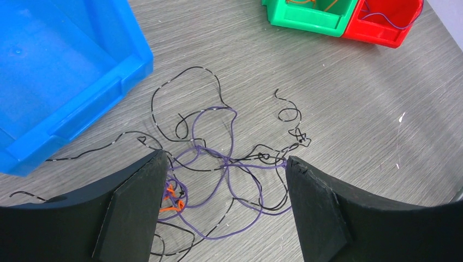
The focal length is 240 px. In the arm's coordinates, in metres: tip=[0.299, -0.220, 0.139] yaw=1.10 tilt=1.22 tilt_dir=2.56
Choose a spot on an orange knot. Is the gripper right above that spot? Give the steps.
Orange knot: at (180, 206)
Where the gripper would land: (195, 183)
Error right in the picture: about -0.015 m
Error up in the picture: about -0.024 m
Picture right, in the arm's axes = (cos(yaw), sin(yaw)) = (cos(1.10), sin(1.10)) = (0.454, 0.891)
Picture up, in the arm's axes = (-sin(yaw), cos(yaw)) = (-0.891, 0.454)
Move = error right * picture right + error up * picture up = -0.015 * (0.454, 0.891) + (-0.024) * (-0.891, 0.454) = (0.015, -0.024) m
New position = tip + move = (0.299, -0.220) + (0.015, -0.024) = (0.314, -0.244) m
Length of the move = sqrt(0.015^2 + (-0.024)^2) = 0.028 m
Lined up (within 0.02 m)? 0.028 >= 0.02, so no
